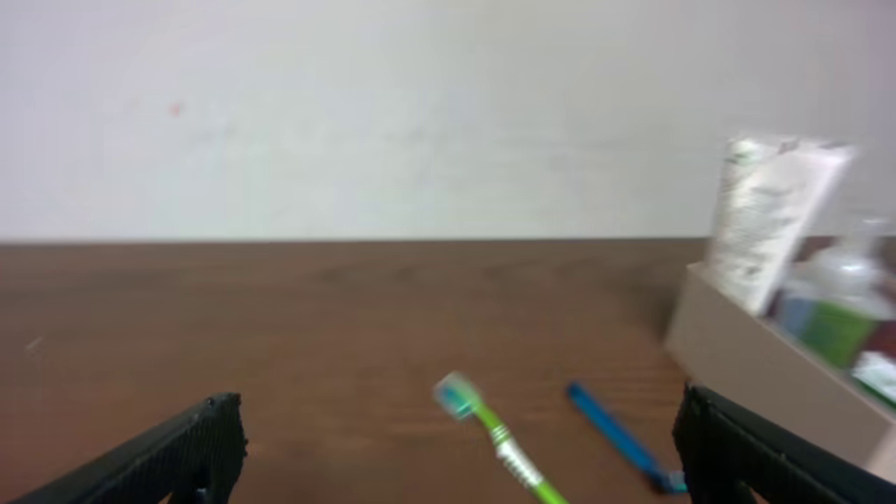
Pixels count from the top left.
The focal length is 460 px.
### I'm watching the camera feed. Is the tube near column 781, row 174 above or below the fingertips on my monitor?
above

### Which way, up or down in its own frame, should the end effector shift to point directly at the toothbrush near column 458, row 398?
down

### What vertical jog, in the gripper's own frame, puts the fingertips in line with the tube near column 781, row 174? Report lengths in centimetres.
down by 2.4 cm

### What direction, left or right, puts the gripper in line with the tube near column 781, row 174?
right

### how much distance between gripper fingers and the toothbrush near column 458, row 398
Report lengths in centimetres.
27.4 cm

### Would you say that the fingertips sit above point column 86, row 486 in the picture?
yes

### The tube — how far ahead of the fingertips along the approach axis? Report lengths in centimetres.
26.2 cm

